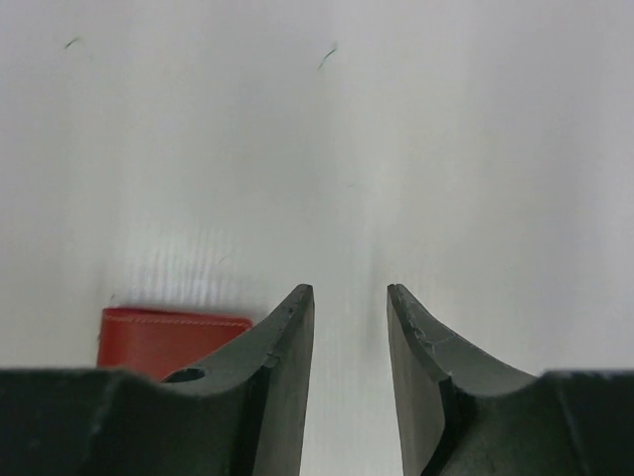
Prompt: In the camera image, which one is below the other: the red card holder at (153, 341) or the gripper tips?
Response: the red card holder at (153, 341)

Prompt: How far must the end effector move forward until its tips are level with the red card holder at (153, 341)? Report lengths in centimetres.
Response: 1.5 centimetres

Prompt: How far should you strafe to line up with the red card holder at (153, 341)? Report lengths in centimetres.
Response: 9.6 centimetres left

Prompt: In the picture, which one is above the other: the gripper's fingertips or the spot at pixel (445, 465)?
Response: the gripper's fingertips

